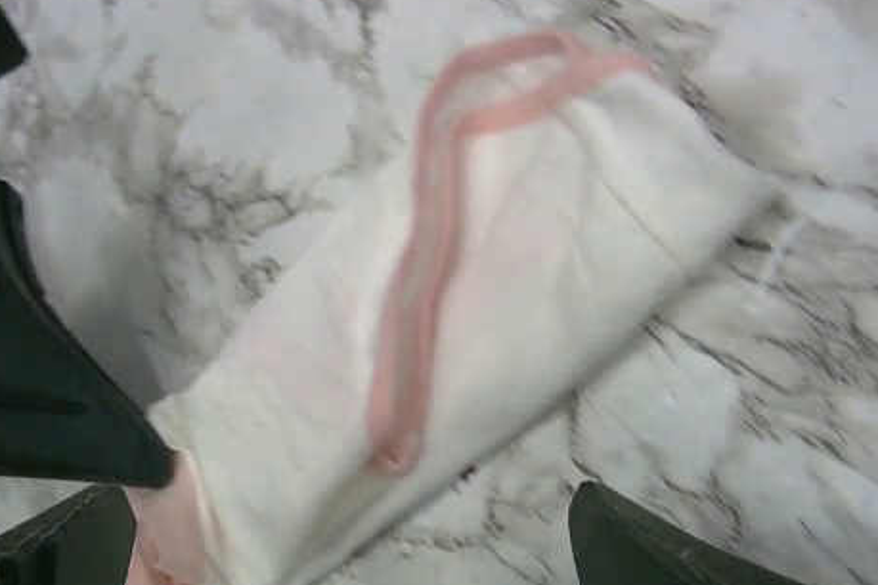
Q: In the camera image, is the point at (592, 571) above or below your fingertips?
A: below
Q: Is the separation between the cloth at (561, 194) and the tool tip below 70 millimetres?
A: no
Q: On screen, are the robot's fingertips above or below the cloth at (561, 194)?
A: below
